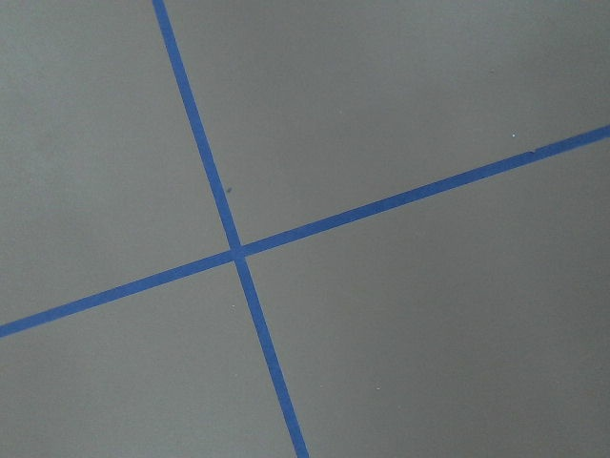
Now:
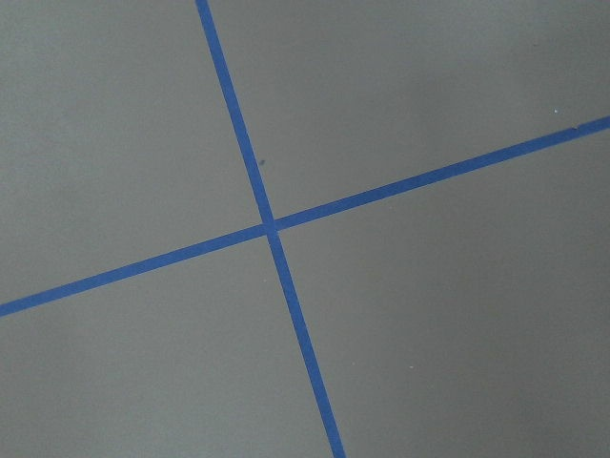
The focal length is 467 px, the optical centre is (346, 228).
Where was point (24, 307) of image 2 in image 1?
out of view
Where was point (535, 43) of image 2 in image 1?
[493, 69]
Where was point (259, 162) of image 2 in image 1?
[226, 190]
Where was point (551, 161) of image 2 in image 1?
[511, 184]
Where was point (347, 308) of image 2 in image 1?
[314, 331]
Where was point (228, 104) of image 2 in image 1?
[195, 134]
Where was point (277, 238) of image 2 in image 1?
[245, 263]
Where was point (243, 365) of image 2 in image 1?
[213, 389]
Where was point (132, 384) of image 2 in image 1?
[105, 409]
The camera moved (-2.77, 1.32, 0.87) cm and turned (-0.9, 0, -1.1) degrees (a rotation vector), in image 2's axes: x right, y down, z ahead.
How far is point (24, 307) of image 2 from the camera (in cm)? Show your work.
Same point in image 1: out of view, so can't triangulate
Estimated depth ≈ 37.8 cm
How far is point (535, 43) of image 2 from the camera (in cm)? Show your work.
Same point in image 1: (493, 69)
Lens distortion: small
With the camera's turn undone = (493, 69) rotated by (0.9, 0, 1.1) degrees = (497, 64)
Parallax in x = 497 - 535 = -38 px
Pixels from centre = 497 - 346 = 151 px
Depth = (focal length × move right - pixels from centre × move ahead) / parallax = (467 × (-2.77) - 151 × 0.87) / (-38) = (-1293.59 - 131.37) / (-38) = -1424.96 / (-38) = 37.5 cm
